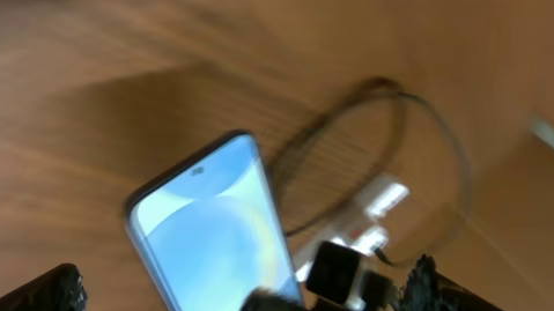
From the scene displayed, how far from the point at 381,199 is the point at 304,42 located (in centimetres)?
29.4

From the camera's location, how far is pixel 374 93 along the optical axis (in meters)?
0.343

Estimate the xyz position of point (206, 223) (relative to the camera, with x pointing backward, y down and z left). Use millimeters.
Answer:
(-177, 32, 34)

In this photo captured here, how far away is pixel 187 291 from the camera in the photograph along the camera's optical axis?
0.579 ft

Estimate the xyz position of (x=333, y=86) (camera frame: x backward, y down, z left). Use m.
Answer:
(-0.302, -0.055, -0.044)

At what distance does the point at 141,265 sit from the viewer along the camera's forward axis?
0.334m

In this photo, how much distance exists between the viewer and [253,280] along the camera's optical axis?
0.676 feet

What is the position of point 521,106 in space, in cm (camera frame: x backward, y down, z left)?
(-62.7, -7.8, -39.1)

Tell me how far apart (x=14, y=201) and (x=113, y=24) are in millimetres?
123

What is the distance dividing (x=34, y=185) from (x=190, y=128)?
99 mm

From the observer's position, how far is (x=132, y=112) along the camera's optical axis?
0.696ft

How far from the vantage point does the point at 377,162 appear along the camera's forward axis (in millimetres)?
460

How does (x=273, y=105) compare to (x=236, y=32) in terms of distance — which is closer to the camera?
(x=236, y=32)

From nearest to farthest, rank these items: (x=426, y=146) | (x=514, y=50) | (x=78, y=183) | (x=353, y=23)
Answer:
(x=78, y=183), (x=353, y=23), (x=514, y=50), (x=426, y=146)

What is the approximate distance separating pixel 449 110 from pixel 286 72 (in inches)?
11.38

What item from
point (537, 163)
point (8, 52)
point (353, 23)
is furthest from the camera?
point (537, 163)

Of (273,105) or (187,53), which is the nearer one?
(187,53)

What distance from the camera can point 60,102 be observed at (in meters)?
0.183

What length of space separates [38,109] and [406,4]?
253 mm

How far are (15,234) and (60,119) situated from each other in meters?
0.093

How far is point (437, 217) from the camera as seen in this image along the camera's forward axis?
821 millimetres

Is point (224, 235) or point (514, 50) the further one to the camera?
point (514, 50)

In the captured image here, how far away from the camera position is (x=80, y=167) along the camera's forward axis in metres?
0.219
